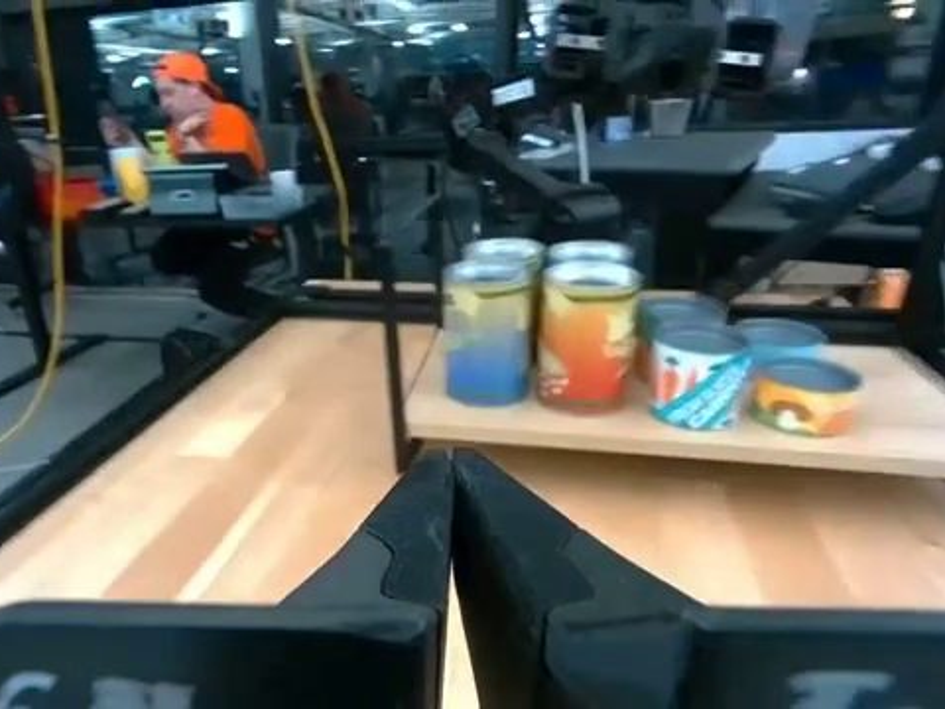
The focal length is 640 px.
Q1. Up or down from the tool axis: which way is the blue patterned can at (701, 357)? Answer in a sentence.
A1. For pointing at the blue patterned can at (701, 357), the required vertical shift in the gripper's own frame is down.

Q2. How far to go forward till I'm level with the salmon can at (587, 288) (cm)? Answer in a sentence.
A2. It's 33.2cm.

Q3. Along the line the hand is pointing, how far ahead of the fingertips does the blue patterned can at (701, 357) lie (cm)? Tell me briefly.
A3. Close to 30.5cm.

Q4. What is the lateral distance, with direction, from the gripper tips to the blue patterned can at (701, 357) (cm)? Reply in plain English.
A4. 20.0cm right to line up with the blue patterned can at (701, 357).

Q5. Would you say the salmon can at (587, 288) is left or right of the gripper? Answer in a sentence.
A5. It's right for the salmon can at (587, 288).

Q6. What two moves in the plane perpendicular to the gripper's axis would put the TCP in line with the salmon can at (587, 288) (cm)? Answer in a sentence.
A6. The alignment correction needed for the salmon can at (587, 288) in the end effector's frame is 12.7cm right and 4.6cm down.

